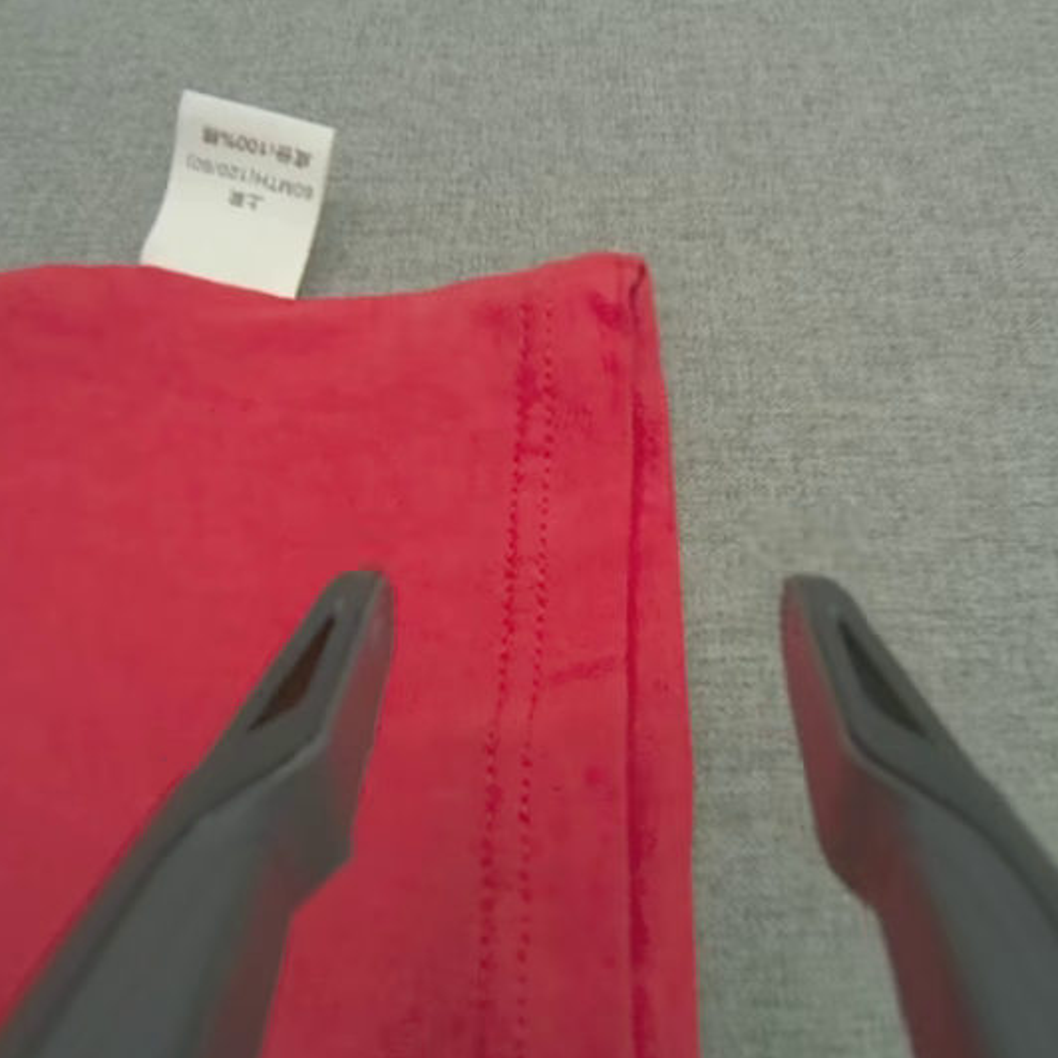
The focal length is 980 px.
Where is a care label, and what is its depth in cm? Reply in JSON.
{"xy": [237, 193], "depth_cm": 16.7}
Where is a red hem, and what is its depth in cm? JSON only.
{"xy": [587, 462], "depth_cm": 14.8}
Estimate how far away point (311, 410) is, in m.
0.157
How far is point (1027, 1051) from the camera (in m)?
0.061
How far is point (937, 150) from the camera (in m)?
0.191
